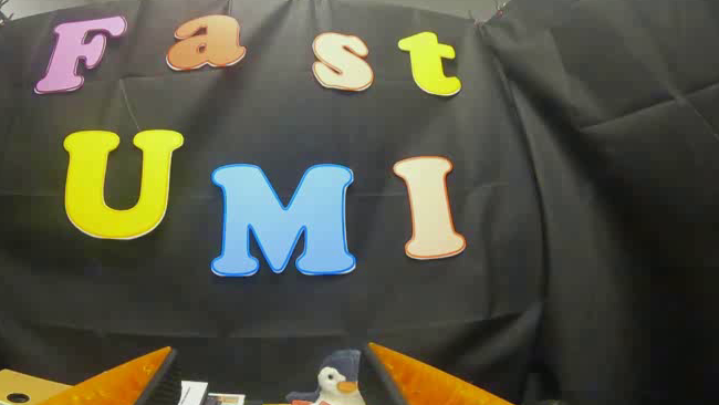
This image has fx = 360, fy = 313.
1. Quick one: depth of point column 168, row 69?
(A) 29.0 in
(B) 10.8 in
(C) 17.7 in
(A) 29.0 in
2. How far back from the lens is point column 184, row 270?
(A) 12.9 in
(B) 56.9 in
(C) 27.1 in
(C) 27.1 in
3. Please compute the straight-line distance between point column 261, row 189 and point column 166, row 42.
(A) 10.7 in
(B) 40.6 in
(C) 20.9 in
(C) 20.9 in
